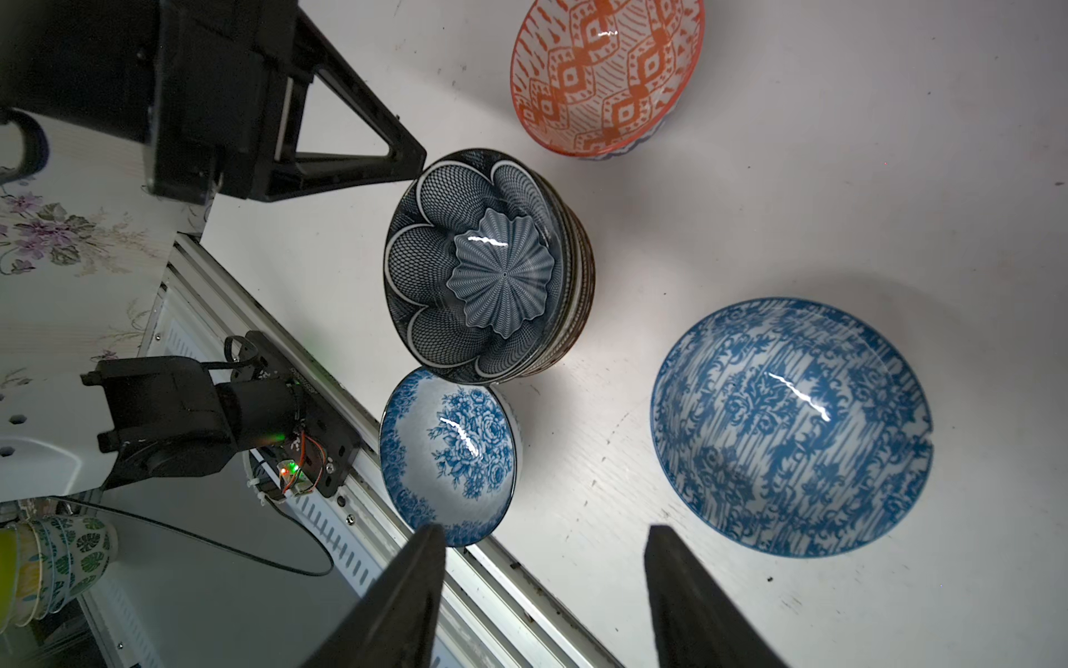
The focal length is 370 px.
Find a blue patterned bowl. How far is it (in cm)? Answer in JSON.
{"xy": [487, 272], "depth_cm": 24.0}
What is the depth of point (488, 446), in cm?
30.1
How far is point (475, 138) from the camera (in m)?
0.321
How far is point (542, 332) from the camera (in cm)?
18.3
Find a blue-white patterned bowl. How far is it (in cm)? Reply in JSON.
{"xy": [791, 416], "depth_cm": 22.0}
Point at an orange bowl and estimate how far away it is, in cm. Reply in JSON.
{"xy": [602, 57], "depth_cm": 26.5}
